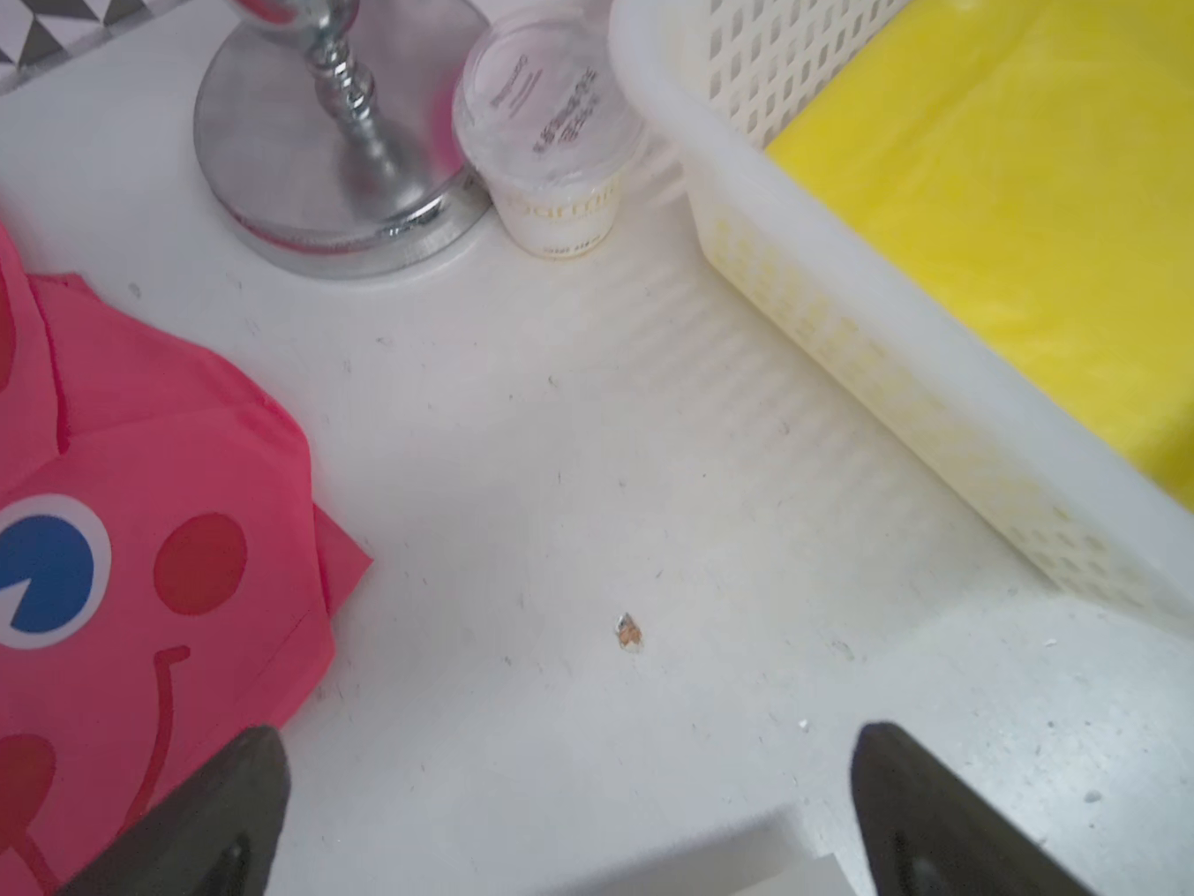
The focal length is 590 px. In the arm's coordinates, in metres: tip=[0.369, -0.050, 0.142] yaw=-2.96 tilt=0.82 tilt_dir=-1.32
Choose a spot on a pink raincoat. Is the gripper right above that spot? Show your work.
Pink raincoat: pixel (54, 526)
Spot straight below the gripper: (539, 656)
Error right in the picture ≈ -0.188 m
Error up in the picture ≈ 0.044 m
Picture right, in the arm's axes = (cos(yaw), sin(yaw)) = (cos(-2.96), sin(-2.96)) = (-0.984, -0.181)
Picture up, in the arm's axes = (-sin(yaw), cos(yaw)) = (0.181, -0.984)
Move = error right × picture right + error up × picture up = -0.188 × (-0.984, -0.181) + 0.044 × (0.181, -0.984) = (0.193, -0.009) m
New position = tip + move = (0.369, -0.050) + (0.193, -0.009) = (0.562, -0.059) m
Distance to move = √(0.193² + (-0.009)²) = 0.193 m
Lined up (within 0.02 m)? 0.193 ≥ 0.02, so no
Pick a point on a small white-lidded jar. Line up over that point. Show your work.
Small white-lidded jar: pixel (543, 103)
Spot straight below the gripper: (539, 656)
Error right in the picture ≈ 0.008 m
Error up in the picture ≈ 0.174 m
Picture right, in the arm's axes = (cos(yaw), sin(yaw)) = (cos(-2.96), sin(-2.96)) = (-0.984, -0.181)
Picture up, in the arm's axes = (-sin(yaw), cos(yaw)) = (0.181, -0.984)
Move = error right × picture right + error up × picture up = 0.008 × (-0.984, -0.181) + 0.174 × (0.181, -0.984) = (0.024, -0.173) m
New position = tip + move = (0.369, -0.050) + (0.024, -0.173) = (0.393, -0.223) m
Distance to move = √(0.024² + (-0.173)²) = 0.175 m
Lined up before the move (within 0.02 m)? 0.175 ≥ 0.02, so no
